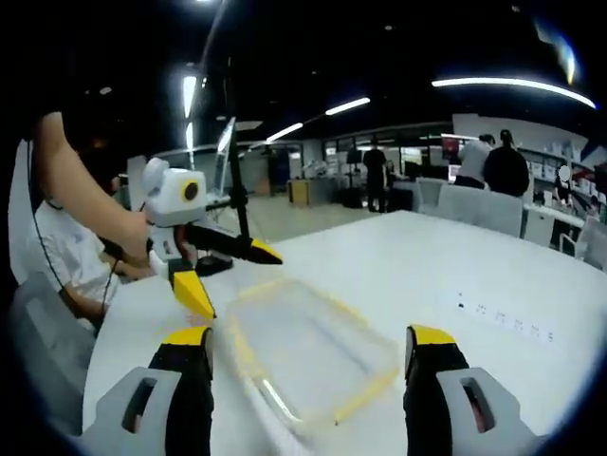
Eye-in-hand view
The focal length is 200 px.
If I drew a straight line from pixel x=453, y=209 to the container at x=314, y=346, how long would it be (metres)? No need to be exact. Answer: ~0.89 metres
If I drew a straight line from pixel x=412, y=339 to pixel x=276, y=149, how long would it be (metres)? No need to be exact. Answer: ~5.47 metres
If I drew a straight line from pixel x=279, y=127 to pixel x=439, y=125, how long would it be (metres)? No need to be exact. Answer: ~4.17 metres
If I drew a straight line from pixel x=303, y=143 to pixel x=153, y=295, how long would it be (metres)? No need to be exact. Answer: ~5.33 metres
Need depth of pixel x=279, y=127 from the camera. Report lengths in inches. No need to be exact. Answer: ~190 inches
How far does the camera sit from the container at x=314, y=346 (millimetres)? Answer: ~227 millimetres
